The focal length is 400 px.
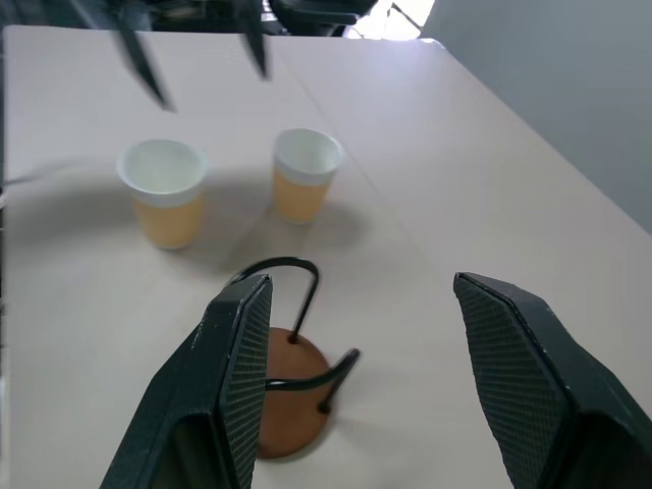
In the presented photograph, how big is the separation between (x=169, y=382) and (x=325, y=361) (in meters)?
0.29

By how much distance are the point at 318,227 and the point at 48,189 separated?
0.28 meters

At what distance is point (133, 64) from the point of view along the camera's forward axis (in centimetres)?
25.5

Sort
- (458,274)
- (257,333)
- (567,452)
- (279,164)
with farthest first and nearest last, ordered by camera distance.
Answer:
1. (279,164)
2. (458,274)
3. (257,333)
4. (567,452)

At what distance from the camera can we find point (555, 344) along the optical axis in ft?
0.22

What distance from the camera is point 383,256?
0.45 meters

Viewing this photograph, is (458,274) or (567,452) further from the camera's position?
(458,274)

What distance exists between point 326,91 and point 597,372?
0.65 m

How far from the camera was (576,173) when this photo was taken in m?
0.71

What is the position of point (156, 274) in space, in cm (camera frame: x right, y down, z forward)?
(-15.5, 2.9, 37.8)

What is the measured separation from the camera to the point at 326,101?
2.082 feet

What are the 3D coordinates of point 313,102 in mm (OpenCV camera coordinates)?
(-13, -218, 622)

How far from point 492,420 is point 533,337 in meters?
0.02

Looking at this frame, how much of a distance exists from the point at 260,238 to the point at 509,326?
0.37m

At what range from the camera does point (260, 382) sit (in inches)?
3.21

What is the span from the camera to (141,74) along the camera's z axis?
10.15 inches

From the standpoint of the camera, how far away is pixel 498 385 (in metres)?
0.08

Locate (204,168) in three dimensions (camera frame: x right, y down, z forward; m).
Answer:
(-0.104, -0.067, 0.359)

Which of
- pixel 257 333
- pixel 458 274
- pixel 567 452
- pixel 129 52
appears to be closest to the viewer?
pixel 567 452

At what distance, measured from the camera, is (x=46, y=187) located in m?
0.41

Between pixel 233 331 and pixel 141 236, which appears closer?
pixel 233 331

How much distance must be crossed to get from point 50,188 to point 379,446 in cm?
40.2
